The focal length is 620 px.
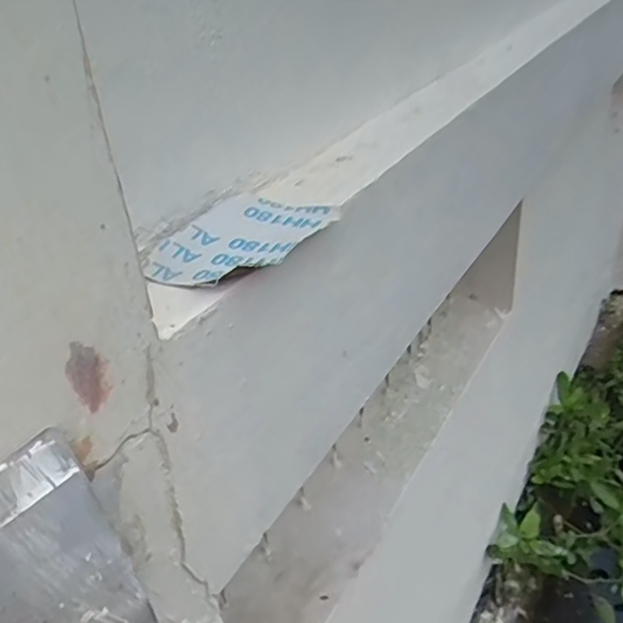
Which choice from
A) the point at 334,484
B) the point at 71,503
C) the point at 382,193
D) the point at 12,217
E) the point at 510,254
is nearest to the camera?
the point at 12,217

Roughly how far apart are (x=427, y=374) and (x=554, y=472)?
98.2 centimetres

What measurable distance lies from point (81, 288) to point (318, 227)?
146 millimetres

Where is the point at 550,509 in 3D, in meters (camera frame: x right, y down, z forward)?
(0.706, 0.585, 1.823)

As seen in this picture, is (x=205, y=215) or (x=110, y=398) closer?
(x=110, y=398)

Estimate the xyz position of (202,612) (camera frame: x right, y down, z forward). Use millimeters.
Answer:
(-62, 172, 352)

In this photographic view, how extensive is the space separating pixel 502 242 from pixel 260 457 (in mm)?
764

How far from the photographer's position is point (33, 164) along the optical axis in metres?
0.196

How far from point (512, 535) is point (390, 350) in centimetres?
118.2

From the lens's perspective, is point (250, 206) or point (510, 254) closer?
point (250, 206)

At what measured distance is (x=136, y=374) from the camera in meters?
0.255

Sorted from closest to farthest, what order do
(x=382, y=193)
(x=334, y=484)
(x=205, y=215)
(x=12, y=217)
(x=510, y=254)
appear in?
1. (x=12, y=217)
2. (x=205, y=215)
3. (x=382, y=193)
4. (x=334, y=484)
5. (x=510, y=254)

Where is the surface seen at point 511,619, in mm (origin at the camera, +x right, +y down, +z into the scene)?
(503, 775, 1553)

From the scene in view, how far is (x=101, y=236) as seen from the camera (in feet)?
0.734

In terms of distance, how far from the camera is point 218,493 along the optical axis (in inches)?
13.19

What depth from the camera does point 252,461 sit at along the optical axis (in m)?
0.353

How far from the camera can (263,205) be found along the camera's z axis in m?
0.368

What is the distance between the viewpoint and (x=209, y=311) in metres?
0.287

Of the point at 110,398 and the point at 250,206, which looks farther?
the point at 250,206

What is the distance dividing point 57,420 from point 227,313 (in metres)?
0.096

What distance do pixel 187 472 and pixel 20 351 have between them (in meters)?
0.123

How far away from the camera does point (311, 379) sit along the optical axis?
0.398 meters

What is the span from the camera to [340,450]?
0.860m
